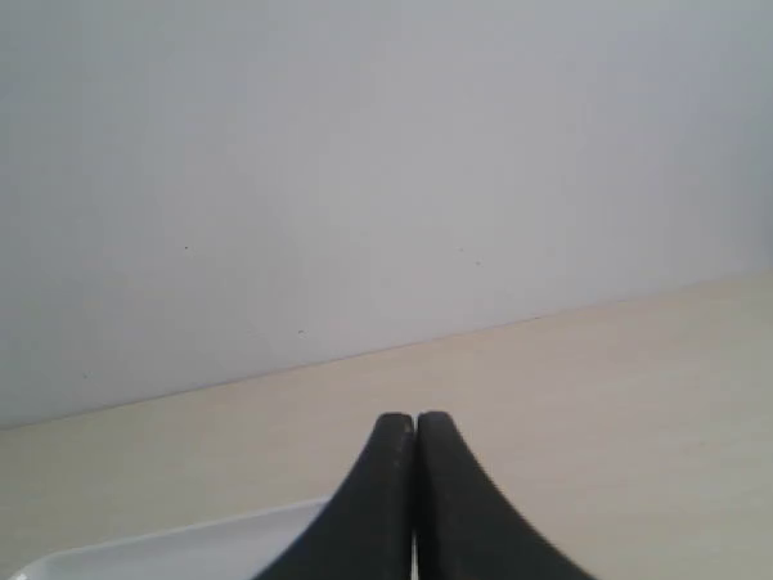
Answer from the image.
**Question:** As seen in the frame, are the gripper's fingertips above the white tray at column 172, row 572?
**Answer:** Yes.

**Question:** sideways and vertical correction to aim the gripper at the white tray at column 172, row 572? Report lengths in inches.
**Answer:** The in-plane displacement between the gripper axis and the white tray amounts to 6.4 inches left and 10.5 inches down.

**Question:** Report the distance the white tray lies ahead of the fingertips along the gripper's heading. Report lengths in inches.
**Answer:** For the fingertips to be even with the white tray, the arm must advance 9.6 inches.

